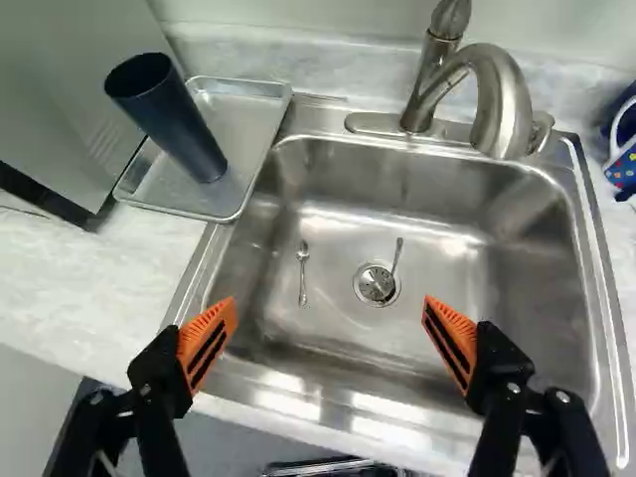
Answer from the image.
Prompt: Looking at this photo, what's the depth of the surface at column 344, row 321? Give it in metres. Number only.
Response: 0.530

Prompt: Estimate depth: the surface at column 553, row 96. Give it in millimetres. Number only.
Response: 417

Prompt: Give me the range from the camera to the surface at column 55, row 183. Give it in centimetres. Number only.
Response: 31.4

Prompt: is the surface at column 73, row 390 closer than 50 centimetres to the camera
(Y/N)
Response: N.

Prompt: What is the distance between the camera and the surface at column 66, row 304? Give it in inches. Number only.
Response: 14.2

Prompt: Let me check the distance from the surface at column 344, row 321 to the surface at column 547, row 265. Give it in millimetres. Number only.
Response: 380

